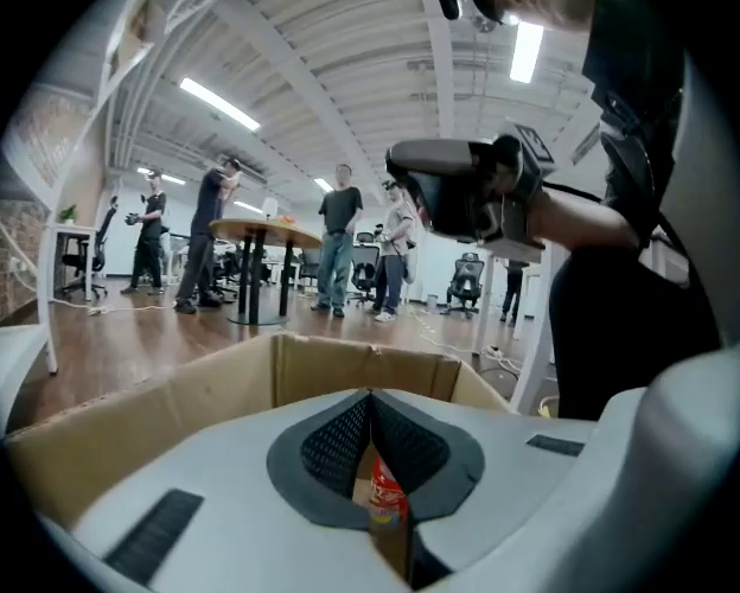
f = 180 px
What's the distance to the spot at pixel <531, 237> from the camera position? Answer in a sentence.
The distance from the camera to the spot at pixel <531, 237> is 125 millimetres.
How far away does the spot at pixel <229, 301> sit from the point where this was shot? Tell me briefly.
The depth of the spot at pixel <229, 301> is 1845 millimetres.
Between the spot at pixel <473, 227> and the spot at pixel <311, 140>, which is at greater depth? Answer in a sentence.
Of the spot at pixel <473, 227> and the spot at pixel <311, 140>, the more remote from the camera is the spot at pixel <311, 140>.
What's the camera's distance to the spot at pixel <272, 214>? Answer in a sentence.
The range from the camera to the spot at pixel <272, 214> is 1467 millimetres.
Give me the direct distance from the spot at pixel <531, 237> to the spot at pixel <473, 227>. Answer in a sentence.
From the spot at pixel <531, 237> to the spot at pixel <473, 227> it is 58 millimetres.
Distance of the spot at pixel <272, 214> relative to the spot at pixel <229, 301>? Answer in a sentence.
A straight line from the spot at pixel <229, 301> to the spot at pixel <272, 214> would be 1197 millimetres long.
